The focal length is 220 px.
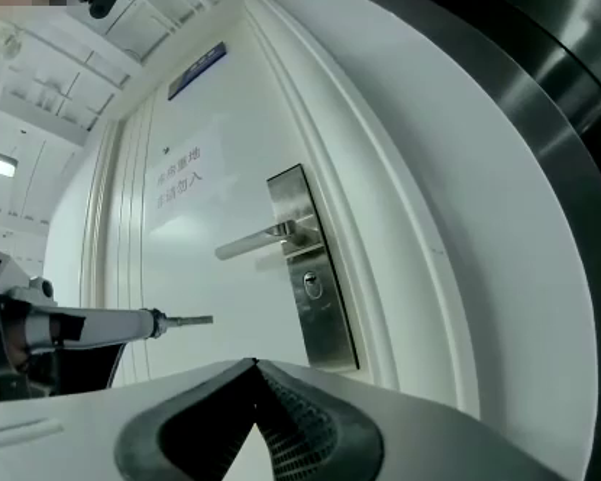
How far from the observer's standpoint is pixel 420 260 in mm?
230

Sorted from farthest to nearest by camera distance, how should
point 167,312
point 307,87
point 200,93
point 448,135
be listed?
point 200,93 > point 167,312 > point 307,87 > point 448,135

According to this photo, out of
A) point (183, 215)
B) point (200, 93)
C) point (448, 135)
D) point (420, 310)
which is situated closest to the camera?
point (420, 310)

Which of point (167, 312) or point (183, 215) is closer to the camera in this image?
point (167, 312)

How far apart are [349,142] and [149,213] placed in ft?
1.872

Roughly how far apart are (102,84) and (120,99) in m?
0.291

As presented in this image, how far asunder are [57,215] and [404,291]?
220.0cm

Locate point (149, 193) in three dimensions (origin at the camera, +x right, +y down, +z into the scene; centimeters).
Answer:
(-46.3, -15.6, 57.5)

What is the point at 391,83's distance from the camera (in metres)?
0.316

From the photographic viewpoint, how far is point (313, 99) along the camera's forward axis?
358 mm

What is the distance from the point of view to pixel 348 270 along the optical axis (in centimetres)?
28.1

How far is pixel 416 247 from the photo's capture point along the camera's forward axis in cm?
23.5

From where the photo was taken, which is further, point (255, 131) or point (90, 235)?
point (90, 235)

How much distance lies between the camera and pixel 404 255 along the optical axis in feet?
0.792

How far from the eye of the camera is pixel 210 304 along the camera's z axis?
386mm

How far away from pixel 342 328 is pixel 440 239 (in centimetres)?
16.4

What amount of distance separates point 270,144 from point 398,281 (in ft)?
1.143

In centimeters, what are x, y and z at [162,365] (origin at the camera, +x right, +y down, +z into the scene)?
(-31.0, 29.4, 39.6)

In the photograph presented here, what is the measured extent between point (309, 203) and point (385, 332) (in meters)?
0.216

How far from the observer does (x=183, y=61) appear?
2.523 ft

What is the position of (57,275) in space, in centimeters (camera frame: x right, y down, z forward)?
(-137.4, 18.9, 77.2)

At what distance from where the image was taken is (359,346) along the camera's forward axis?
0.901ft

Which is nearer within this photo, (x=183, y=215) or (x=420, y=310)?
(x=420, y=310)
